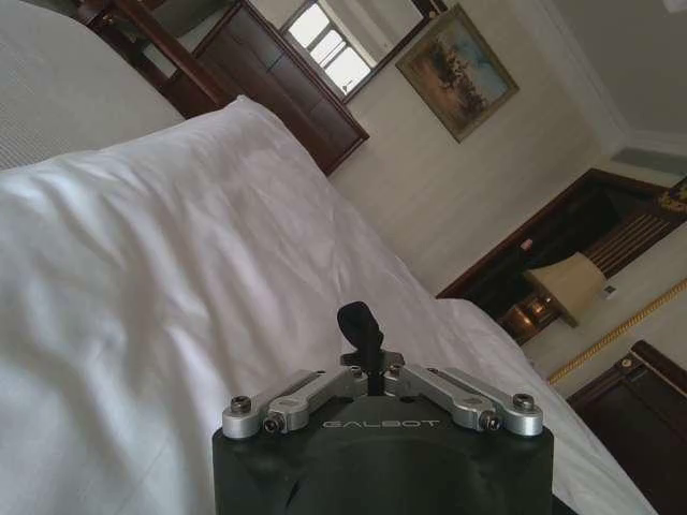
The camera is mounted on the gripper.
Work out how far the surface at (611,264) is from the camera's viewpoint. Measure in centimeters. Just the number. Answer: 267.8
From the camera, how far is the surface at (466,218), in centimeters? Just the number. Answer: 368.3
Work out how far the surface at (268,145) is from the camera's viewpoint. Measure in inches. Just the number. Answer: 41.7
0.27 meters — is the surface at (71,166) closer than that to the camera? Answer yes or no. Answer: no
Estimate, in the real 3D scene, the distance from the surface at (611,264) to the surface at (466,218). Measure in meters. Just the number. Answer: 1.258
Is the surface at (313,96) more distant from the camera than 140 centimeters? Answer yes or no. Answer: yes
